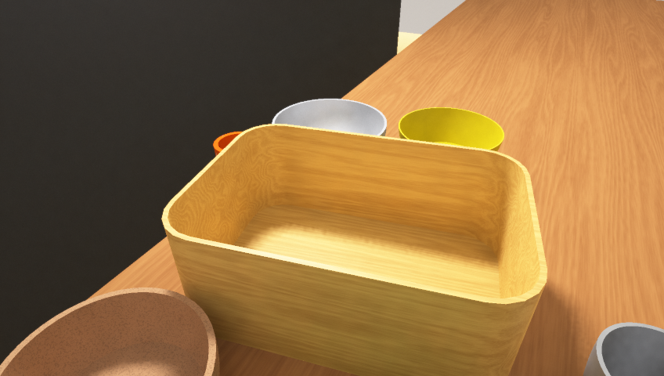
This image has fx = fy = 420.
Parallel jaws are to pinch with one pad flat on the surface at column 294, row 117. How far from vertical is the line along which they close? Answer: about 77°
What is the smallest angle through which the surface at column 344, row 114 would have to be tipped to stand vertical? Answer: about 17°
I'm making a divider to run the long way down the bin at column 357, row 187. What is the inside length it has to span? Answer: about 243 millimetres
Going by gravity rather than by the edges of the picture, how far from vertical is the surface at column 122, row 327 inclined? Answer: about 17°
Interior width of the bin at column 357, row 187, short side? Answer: about 166 millimetres
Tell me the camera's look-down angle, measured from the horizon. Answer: about 34°
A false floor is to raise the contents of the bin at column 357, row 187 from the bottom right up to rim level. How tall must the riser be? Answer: about 95 millimetres
